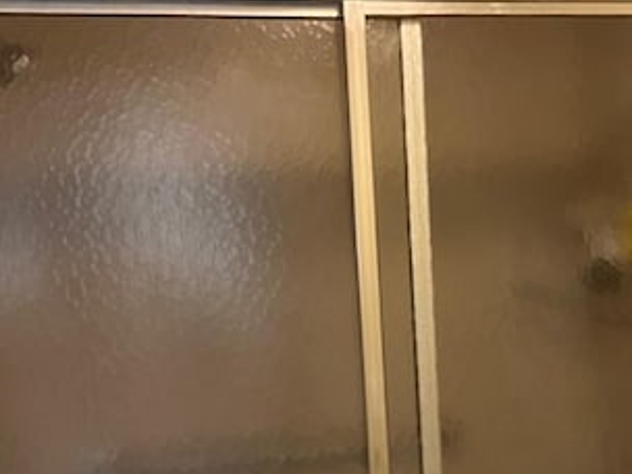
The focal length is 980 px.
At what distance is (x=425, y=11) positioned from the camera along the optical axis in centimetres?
155

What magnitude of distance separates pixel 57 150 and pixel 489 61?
69 centimetres

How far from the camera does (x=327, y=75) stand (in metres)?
1.54

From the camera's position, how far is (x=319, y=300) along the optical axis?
5.00 ft

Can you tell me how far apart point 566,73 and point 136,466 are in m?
0.93

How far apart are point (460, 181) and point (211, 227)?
407mm

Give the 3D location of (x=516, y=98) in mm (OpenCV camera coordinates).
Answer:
(329, -226, 1598)

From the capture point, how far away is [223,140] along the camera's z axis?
1.51 metres

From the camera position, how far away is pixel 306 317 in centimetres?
152

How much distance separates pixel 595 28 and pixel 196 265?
0.77m

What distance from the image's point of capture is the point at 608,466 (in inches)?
63.8

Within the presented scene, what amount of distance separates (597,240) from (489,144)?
0.81 feet

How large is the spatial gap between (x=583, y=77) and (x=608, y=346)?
45cm

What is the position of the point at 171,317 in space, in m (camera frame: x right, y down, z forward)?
(-0.22, 0.12, 1.48)

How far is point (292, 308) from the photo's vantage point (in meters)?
1.52

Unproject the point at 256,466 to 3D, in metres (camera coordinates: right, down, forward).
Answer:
(-0.09, 0.36, 1.50)

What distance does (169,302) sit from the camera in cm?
148

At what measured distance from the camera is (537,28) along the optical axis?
1602 millimetres
